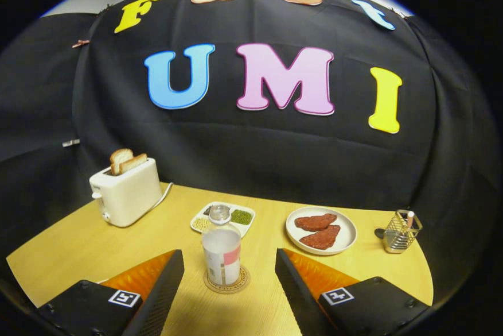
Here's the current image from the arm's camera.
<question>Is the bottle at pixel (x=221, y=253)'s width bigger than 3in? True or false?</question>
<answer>false</answer>
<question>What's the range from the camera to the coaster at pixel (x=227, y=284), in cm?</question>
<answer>The camera is 29.4cm from the coaster at pixel (x=227, y=284).</answer>
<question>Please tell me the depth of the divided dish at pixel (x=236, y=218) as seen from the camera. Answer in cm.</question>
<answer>The camera is 49.7cm from the divided dish at pixel (x=236, y=218).</answer>
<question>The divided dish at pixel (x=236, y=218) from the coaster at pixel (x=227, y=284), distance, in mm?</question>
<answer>227mm or so.</answer>
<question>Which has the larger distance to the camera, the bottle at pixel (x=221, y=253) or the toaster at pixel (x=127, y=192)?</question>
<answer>That would be the toaster.</answer>
